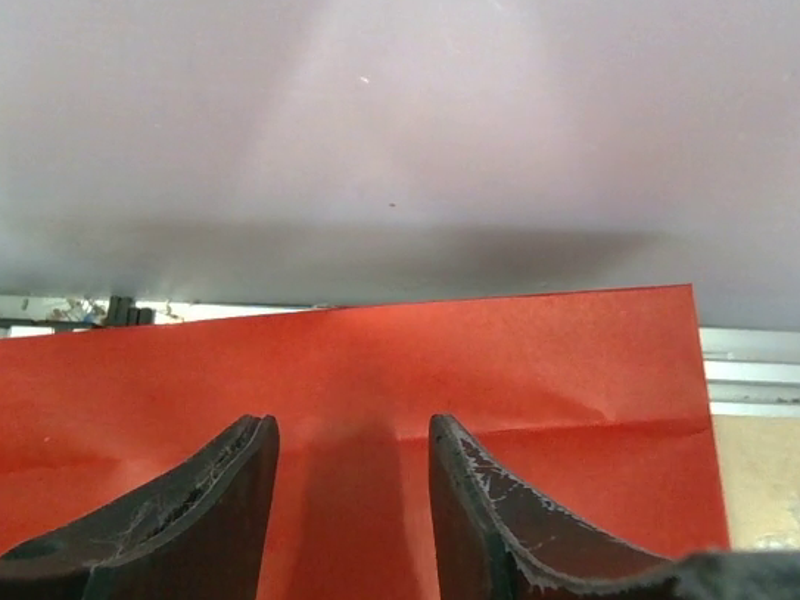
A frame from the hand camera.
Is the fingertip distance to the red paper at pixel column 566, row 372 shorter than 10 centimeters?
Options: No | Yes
Yes
